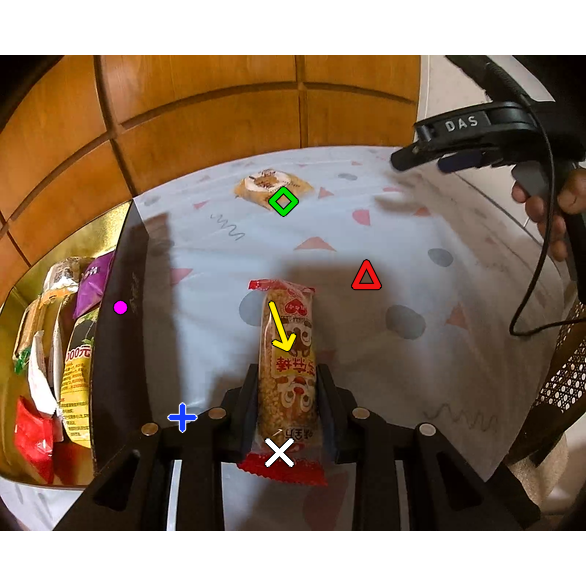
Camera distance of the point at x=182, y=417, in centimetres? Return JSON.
{"estimate_cm": 11.0}
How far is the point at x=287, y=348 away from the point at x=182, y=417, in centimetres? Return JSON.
{"estimate_cm": 7.6}
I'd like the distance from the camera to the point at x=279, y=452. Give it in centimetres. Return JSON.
{"estimate_cm": 8.4}
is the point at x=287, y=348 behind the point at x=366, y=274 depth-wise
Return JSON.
{"estimate": false}
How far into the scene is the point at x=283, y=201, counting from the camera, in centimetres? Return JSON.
{"estimate_cm": 22.9}
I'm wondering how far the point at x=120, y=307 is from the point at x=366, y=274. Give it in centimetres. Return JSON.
{"estimate_cm": 18.0}
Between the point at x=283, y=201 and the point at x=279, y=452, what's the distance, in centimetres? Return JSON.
{"estimate_cm": 23.2}
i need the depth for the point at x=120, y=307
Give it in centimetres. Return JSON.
{"estimate_cm": 11.6}
